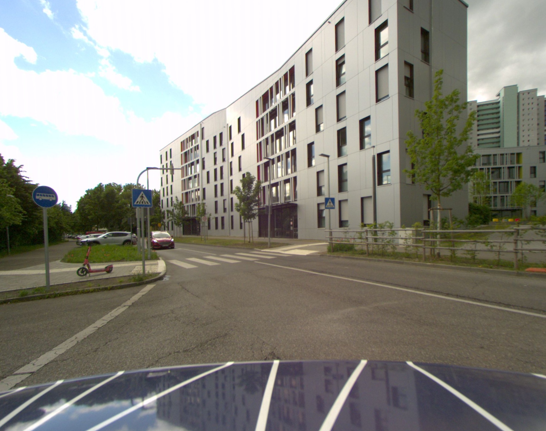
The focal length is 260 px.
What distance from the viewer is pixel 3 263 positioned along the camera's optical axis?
44.9 ft

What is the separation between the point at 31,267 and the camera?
12122mm

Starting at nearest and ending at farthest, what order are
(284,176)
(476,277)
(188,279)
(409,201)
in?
(476,277) → (188,279) → (409,201) → (284,176)

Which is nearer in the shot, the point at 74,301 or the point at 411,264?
the point at 74,301

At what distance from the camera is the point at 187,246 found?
1041 inches

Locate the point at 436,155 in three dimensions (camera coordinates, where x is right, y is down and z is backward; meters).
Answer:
(6.04, -2.20, -9.60)

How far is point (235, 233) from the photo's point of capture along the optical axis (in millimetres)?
40261

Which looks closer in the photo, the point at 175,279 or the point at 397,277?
the point at 397,277

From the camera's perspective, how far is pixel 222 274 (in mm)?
9482

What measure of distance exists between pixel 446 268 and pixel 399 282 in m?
2.49

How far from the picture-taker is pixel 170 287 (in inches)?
306

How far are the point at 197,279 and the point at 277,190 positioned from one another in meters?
23.9

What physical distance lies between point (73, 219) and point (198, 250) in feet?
151

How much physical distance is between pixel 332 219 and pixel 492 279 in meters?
14.5

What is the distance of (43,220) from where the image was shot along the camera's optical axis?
27084 millimetres

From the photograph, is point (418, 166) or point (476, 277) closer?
point (476, 277)

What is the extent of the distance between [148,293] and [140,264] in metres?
6.46

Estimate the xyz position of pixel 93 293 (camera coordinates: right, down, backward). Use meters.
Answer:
(-5.06, 2.20, -7.29)

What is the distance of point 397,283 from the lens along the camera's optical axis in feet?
22.9

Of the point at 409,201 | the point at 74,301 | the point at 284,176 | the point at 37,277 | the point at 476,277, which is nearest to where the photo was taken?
the point at 74,301

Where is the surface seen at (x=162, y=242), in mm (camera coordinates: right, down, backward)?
(-9574, 2386, -22509)

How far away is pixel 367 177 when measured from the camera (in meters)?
18.3

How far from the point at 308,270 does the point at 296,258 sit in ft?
11.8
